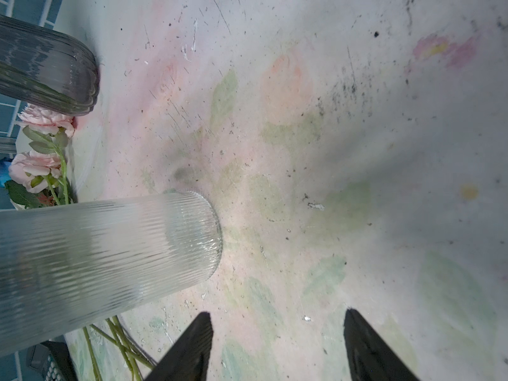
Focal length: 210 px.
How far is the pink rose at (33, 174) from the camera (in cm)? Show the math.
Actual size ≈ 7.3 cm
Opposite edges: (31, 192), (37, 152)
Size in pixels = √((37 − 31)² + (192 − 152)²) = 40 px
Distance = focal length × actual size / size in pixels = 210 × 7.3 / 40 = 38.3 cm
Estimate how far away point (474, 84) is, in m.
0.11
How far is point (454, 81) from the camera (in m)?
0.11
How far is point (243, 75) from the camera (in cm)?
18.1
